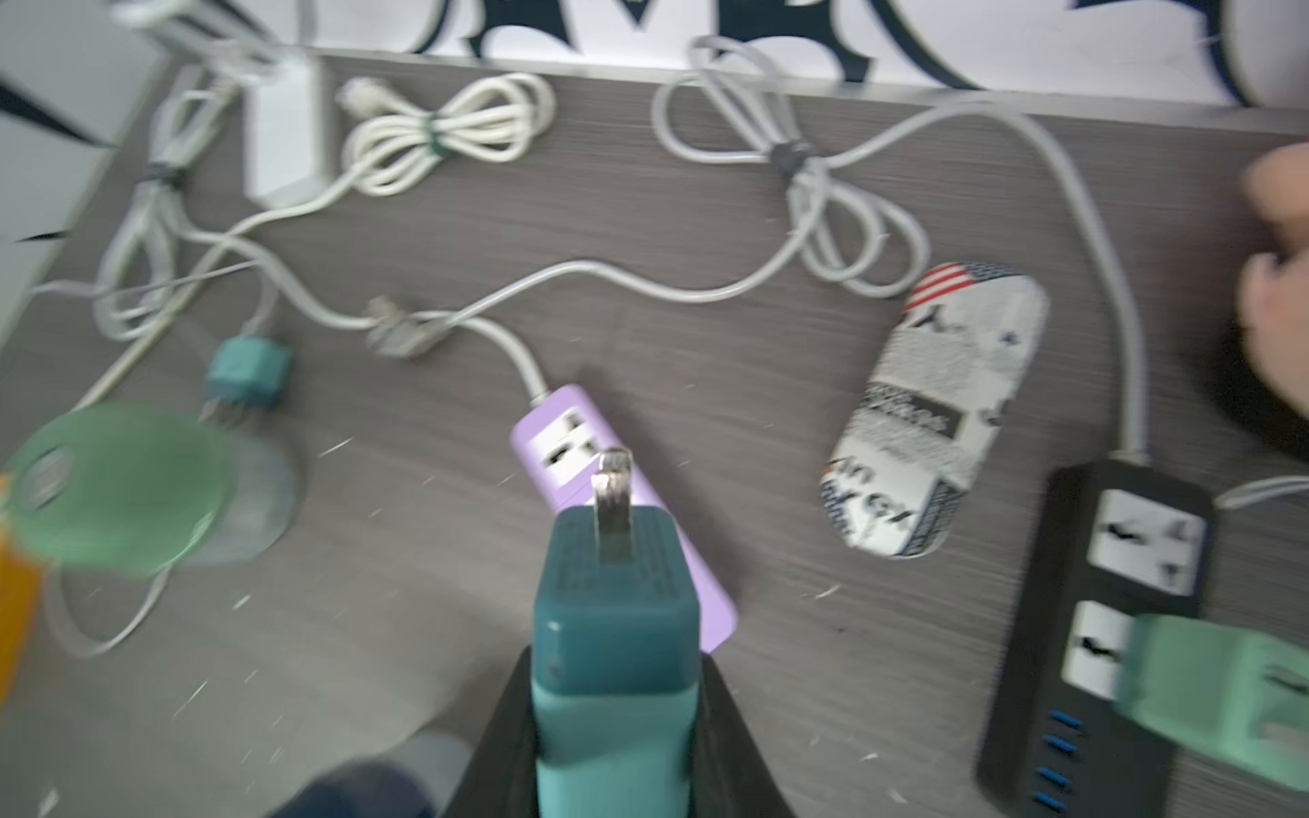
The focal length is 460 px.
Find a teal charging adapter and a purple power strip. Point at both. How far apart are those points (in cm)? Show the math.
Teal charging adapter: pixel (615, 649), depth: about 6.7 cm
Purple power strip: pixel (561, 435), depth: about 26.9 cm
Offset across the image: about 4.3 cm
Depth offset = 26.9 - 6.7 = 20.2 cm
Total distance = sqrt(offset across the image^2 + depth offset^2) = sqrt(4.3^2 + 20.2^2) = 20.7 cm
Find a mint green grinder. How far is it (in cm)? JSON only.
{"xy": [138, 489], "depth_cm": 23.6}
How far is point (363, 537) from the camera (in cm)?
31.6
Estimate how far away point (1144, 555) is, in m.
0.199
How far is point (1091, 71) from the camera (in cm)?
30.4
